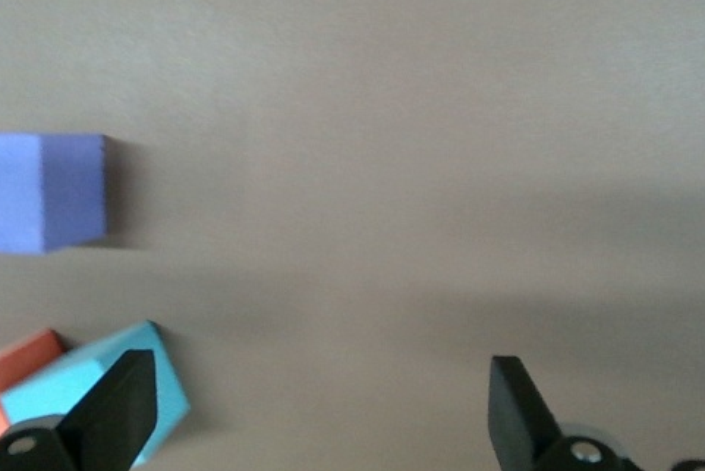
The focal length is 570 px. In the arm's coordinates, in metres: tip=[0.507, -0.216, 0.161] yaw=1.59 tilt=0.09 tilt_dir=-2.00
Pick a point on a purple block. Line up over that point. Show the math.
Purple block: pixel (13, 192)
Where the gripper would land: (366, 262)
Offset right in the image ~ -0.175 m
Offset up in the image ~ 0.048 m
Image right, in the arm's axes = (cos(yaw), sin(yaw)) = (cos(1.59), sin(1.59)) = (-0.019, 1.000)
Image up, in the arm's axes = (-sin(yaw), cos(yaw)) = (-1.000, -0.019)
Move = offset right * image right + offset up * image up = -0.175 * (-0.019, 1.000) + 0.048 * (-1.000, -0.019) = (-0.045, -0.176) m
Target = tip + move = (0.507, -0.216) + (-0.045, -0.176) = (0.462, -0.392) m
Distance to move = sqrt((-0.045)**2 + (-0.176)**2) = 0.182 m
Lined up to begin with (within 0.02 m)? 0.182 >= 0.02, so no
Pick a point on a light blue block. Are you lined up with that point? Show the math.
Light blue block: pixel (53, 391)
Where the gripper would land: (366, 262)
Offset right in the image ~ -0.160 m
Offset up in the image ~ -0.056 m
Image right, in the arm's axes = (cos(yaw), sin(yaw)) = (cos(1.59), sin(1.59)) = (-0.019, 1.000)
Image up, in the arm's axes = (-sin(yaw), cos(yaw)) = (-1.000, -0.019)
Move = offset right * image right + offset up * image up = -0.160 * (-0.019, 1.000) + (-0.056) * (-1.000, -0.019) = (0.059, -0.159) m
Target = tip + move = (0.507, -0.216) + (0.059, -0.159) = (0.566, -0.375) m
Distance to move = sqrt(0.059**2 + (-0.159)**2) = 0.170 m
Lined up (within 0.02 m)? 0.170 >= 0.02, so no
